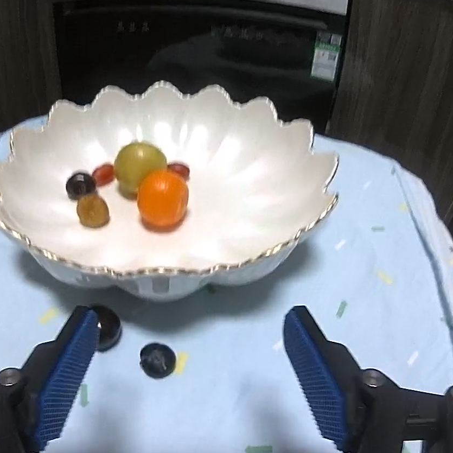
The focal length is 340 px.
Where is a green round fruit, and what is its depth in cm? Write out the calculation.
Pixel: (140, 166)
Edge pixels: (118, 183), (155, 146)
Span in pixels = sqrt((155 - 118)^2 + (183 - 146)^2) = 52 px
Physical span ≈ 4.5 cm
Distance from the camera = focal length * physical span / span in pixels = 340 * 4.5 / 52 = 29.4 cm
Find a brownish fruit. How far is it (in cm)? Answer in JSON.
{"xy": [92, 210], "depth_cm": 25.5}
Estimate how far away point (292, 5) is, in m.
0.442
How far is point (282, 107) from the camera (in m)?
0.563
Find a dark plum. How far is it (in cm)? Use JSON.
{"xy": [80, 185], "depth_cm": 28.2}
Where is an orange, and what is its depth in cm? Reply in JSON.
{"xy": [163, 199], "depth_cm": 24.5}
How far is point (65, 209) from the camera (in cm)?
27.8
